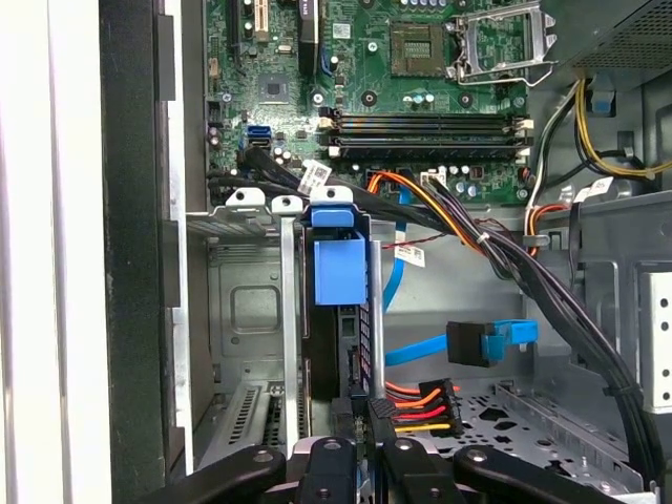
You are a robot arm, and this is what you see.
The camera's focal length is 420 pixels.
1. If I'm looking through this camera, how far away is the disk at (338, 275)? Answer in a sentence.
The disk at (338, 275) has a depth from the camera of 17.0 centimetres.
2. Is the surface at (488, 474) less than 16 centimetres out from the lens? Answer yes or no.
yes
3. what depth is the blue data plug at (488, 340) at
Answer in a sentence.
From the viewpoint of this photo, the blue data plug at (488, 340) is 19.9 centimetres away.
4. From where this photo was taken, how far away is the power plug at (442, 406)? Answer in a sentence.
From the lens, the power plug at (442, 406) is about 18.1 centimetres away.
